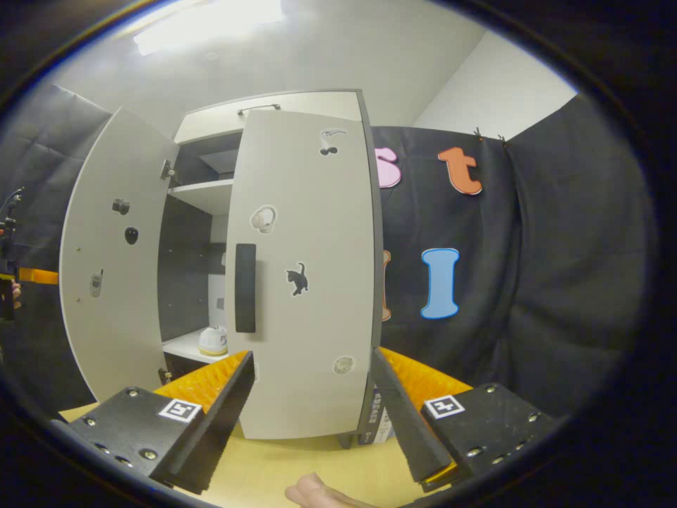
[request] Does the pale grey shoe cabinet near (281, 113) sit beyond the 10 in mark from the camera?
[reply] yes
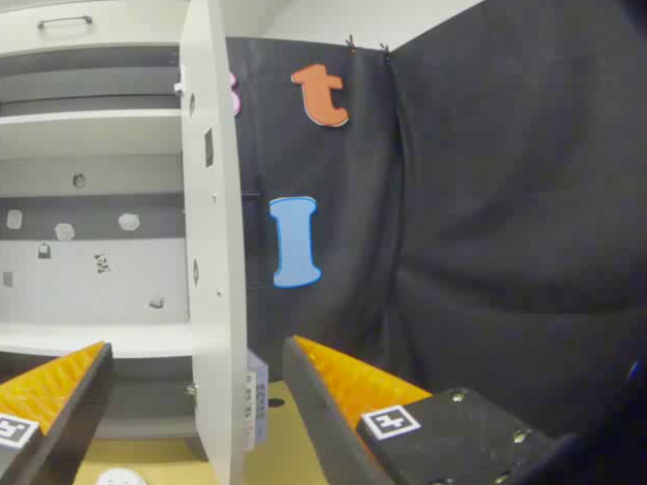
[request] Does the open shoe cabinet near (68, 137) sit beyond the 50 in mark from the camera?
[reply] no
